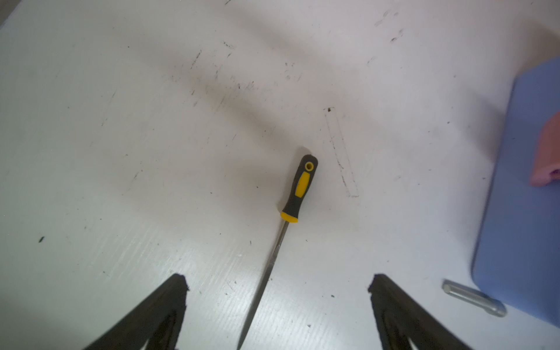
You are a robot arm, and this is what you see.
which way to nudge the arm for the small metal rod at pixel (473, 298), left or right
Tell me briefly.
Right.

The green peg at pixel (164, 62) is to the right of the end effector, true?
This image doesn't seem to have a green peg in it.

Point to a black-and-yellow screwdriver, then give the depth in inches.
(299, 188), 6.9 in

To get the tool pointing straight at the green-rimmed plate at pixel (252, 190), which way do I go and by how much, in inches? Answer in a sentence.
I can't tell, because I don't see any green-rimmed plate.

